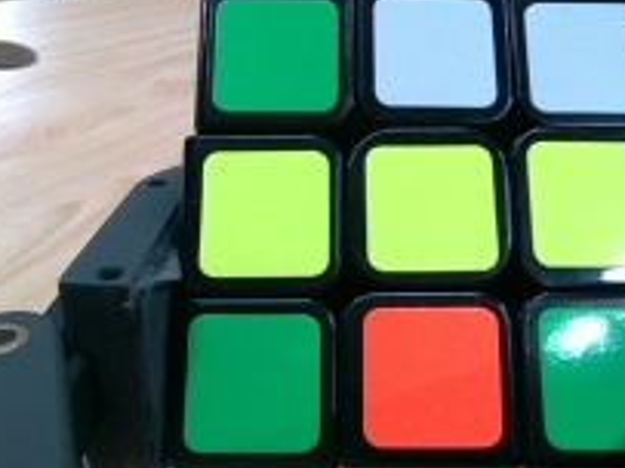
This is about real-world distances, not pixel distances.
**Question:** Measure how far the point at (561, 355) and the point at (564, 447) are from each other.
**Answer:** Roughly 1.1 centimetres.

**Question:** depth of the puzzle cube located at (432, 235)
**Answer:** Approximately 8.6 centimetres.

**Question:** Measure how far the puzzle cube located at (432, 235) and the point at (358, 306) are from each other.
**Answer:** Estimated: 1.3 centimetres.

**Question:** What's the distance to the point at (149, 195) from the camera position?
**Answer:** The point at (149, 195) sits about 10.5 centimetres away.

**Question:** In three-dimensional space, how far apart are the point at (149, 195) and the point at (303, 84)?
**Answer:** Around 3.2 centimetres, point to point.

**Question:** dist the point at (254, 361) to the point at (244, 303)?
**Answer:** My estimate is 0.7 centimetres.

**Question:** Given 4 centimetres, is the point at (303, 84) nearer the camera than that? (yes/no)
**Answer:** no

